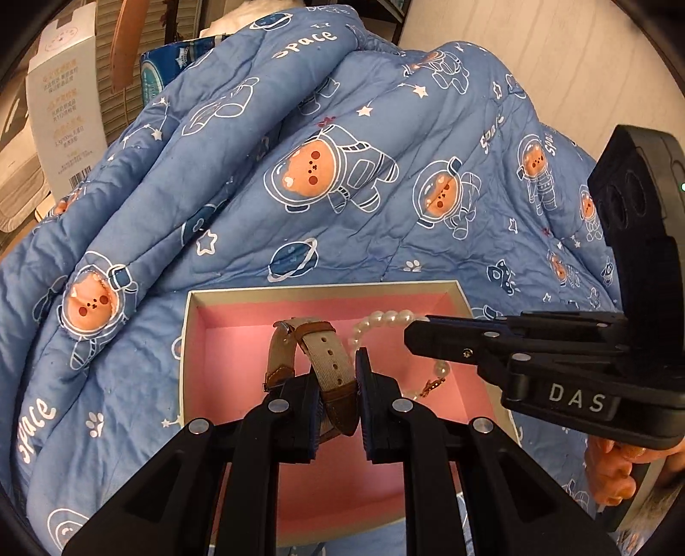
<question>Looking at this photo, is the watch at pixel <315, 364> or the blue bear quilt at pixel <343, 192> farther from where the picture was taken?
Options: the watch | the blue bear quilt</question>
<answer>the blue bear quilt</answer>
<question>Looking at this photo, is pixel <243, 431> or pixel <402, 482> farther from where the picture was taken?
Options: pixel <402, 482> | pixel <243, 431></question>
<answer>pixel <402, 482></answer>
<question>Looking at this photo, is pixel <132, 203> or pixel <444, 293> farther from where the picture was taken?
Options: pixel <132, 203> | pixel <444, 293></question>
<answer>pixel <444, 293></answer>
<question>Looking at this photo, is pixel <139, 229> or pixel <310, 75> farther from where the picture was taken?
Options: pixel <139, 229> | pixel <310, 75></question>
<answer>pixel <310, 75></answer>
<question>how far is the blue bear quilt at pixel <343, 192> from the watch at pixel <315, 364> in real life
Options: 6.3 inches | 11.4 inches | 3.5 inches | 20.8 inches</question>
<answer>6.3 inches</answer>
